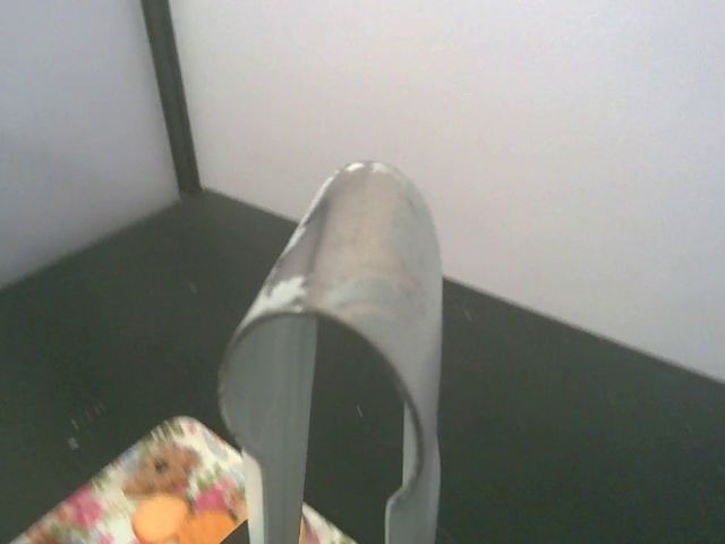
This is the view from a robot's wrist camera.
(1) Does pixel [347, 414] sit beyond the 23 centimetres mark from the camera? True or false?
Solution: true
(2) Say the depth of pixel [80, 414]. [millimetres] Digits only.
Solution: 428
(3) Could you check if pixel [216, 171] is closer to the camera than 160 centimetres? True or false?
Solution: true
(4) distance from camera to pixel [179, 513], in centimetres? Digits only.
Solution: 34.6
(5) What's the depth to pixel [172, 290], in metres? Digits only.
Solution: 0.581
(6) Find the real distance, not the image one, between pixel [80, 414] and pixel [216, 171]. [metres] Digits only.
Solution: 0.483
